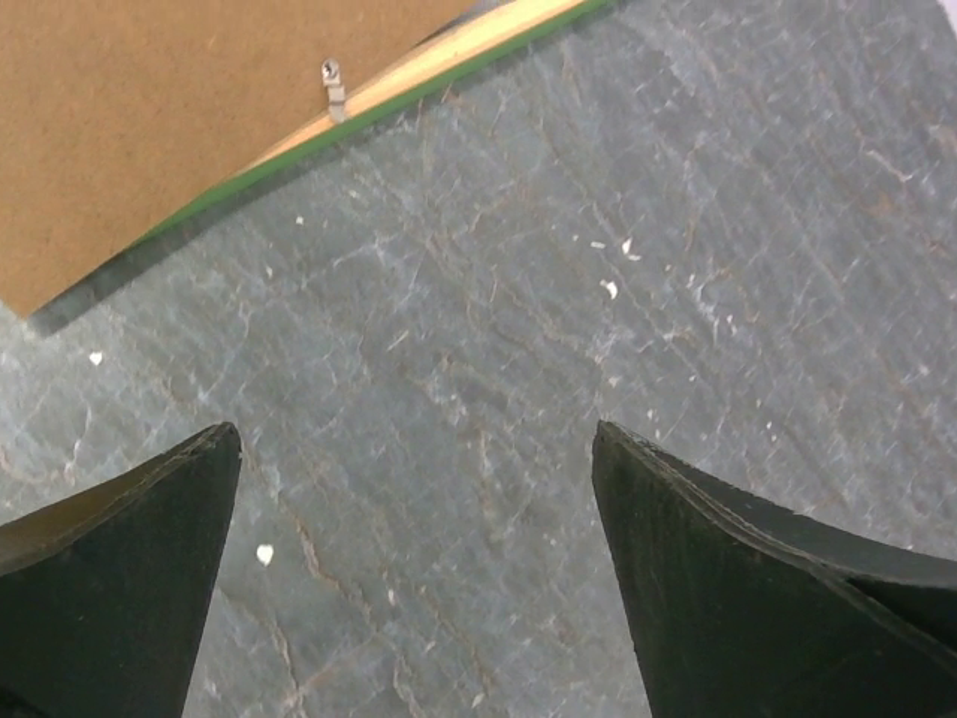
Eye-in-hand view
Is the small metal clip on the left or right of the gripper as seen in the photo? Use a full sentence.
Measured against the claw, the small metal clip lies left.

Camera-to-small metal clip range? A rough figure will do. Use a full sentence.
From the viewpoint of this photo, the small metal clip is 26 cm away.

